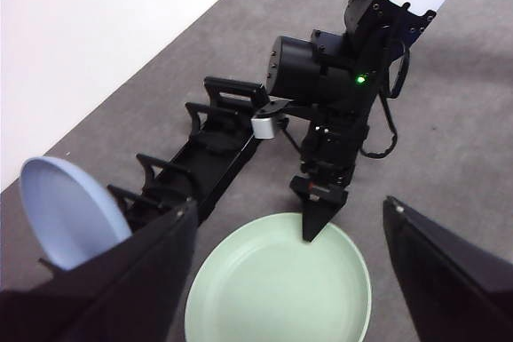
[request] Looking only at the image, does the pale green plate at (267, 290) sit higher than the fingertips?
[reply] No.
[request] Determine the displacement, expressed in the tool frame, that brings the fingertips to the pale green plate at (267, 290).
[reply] It's 0.026 m to the left, 0.254 m down and 0.245 m forward.
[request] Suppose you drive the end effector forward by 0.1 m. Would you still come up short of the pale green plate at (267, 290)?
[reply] yes
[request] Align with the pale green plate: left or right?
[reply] Should be left.
